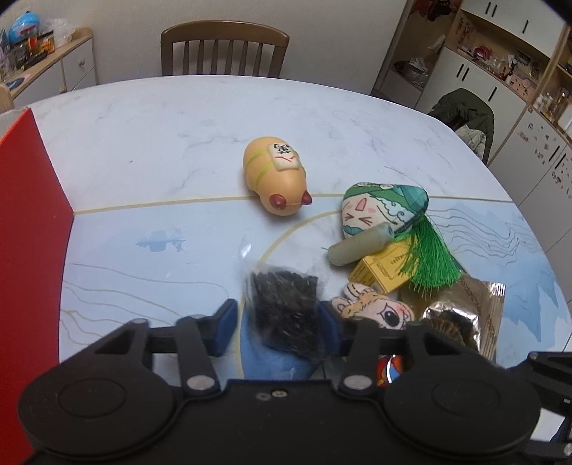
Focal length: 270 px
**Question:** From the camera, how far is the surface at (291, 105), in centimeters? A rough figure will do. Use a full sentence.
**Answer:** From the viewpoint of this photo, the surface at (291, 105) is 35 cm away.

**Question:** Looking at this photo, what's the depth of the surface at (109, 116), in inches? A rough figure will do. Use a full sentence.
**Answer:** The distance between the lens and the surface at (109, 116) is 11 in.

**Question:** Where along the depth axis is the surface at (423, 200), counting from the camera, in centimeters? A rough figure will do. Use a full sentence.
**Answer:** From the viewpoint of this photo, the surface at (423, 200) is 18 cm away.

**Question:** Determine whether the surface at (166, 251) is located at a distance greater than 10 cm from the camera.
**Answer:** yes

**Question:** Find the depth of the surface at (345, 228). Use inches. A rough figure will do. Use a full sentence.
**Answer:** The surface at (345, 228) is at a depth of 8 in.

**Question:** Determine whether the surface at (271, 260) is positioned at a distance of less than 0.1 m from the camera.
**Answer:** no

